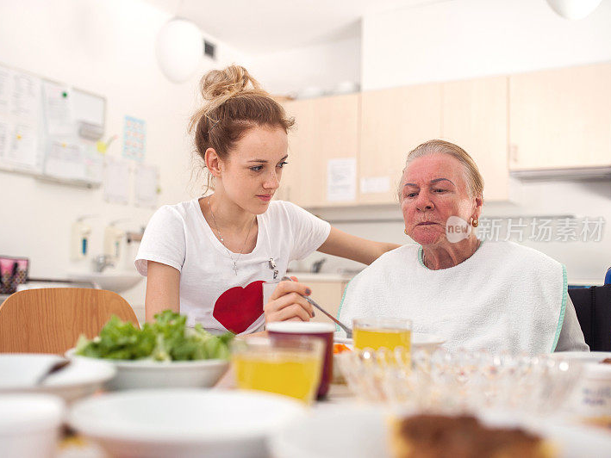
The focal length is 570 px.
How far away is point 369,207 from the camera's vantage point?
15.7ft

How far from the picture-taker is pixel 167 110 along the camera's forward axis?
15.6ft

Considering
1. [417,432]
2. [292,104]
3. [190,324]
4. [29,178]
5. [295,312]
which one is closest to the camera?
[417,432]

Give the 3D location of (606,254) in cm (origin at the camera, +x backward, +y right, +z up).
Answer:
(-398, 207, -18)

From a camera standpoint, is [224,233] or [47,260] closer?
[224,233]

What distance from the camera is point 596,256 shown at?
3994 mm

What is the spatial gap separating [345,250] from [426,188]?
55 centimetres

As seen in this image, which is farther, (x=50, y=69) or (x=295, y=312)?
(x=50, y=69)

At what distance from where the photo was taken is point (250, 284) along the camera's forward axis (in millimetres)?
1797

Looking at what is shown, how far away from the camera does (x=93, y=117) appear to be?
3.99 meters

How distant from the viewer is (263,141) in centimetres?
174

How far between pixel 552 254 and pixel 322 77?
2.62 metres

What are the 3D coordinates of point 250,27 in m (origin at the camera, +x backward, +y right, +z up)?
(-5.04, -0.49, 1.78)

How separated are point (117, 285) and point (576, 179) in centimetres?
326

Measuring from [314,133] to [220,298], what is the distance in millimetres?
3293

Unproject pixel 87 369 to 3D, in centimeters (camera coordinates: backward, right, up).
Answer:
(-65, -25, -16)

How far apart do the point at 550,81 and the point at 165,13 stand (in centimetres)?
309

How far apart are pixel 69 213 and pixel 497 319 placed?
3182mm

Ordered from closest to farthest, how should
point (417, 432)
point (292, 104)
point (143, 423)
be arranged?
point (417, 432) → point (143, 423) → point (292, 104)

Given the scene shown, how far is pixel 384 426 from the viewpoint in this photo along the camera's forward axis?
1.67ft

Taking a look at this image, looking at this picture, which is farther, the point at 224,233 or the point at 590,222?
the point at 590,222

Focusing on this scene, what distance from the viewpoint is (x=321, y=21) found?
16.0 ft

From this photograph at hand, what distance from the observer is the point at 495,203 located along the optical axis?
168 inches
